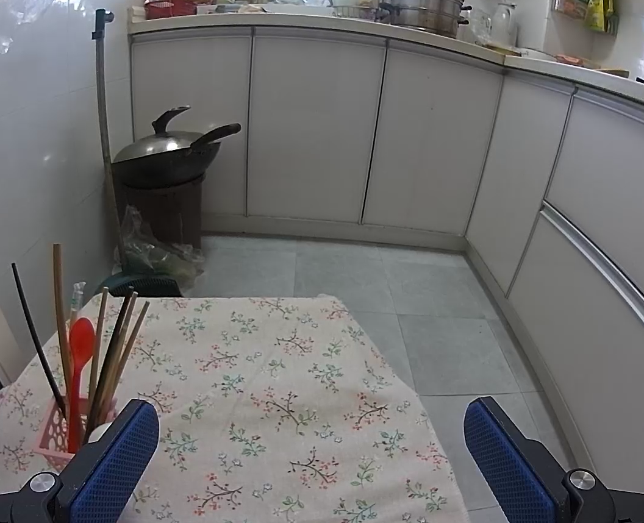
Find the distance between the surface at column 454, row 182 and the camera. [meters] It's 1.242 m away.
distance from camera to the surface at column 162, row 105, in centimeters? It's roughly 105.8 cm from the lens.
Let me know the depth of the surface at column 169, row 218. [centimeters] The depth is 100.6 cm.
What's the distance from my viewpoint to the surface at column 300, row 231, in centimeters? Roughly 133.5 cm from the viewpoint.
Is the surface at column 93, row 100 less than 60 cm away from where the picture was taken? nope
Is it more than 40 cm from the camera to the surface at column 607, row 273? yep
